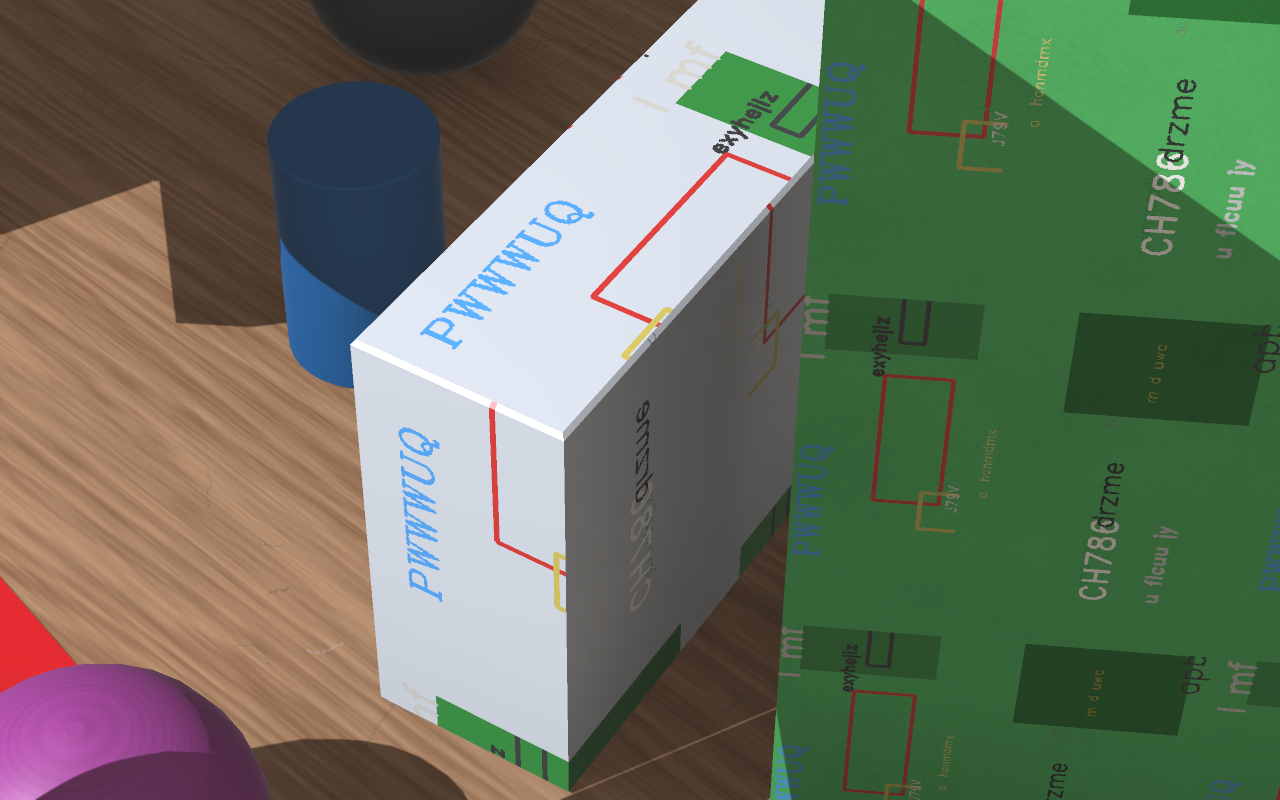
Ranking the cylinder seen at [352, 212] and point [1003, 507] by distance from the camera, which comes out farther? That's the cylinder seen at [352, 212].
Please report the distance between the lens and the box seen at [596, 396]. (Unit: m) The camera is 0.438 meters from the box seen at [596, 396].
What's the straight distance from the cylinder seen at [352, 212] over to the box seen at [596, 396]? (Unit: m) That's roughly 0.112 meters.
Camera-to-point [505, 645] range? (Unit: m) The camera is 0.476 meters from point [505, 645].
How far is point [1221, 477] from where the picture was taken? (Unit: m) I'd estimate 0.419 meters.
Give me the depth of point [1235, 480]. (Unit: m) Estimated at 0.419 meters.
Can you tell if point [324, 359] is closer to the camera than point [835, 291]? no
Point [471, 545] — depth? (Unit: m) 0.463 meters from the camera.
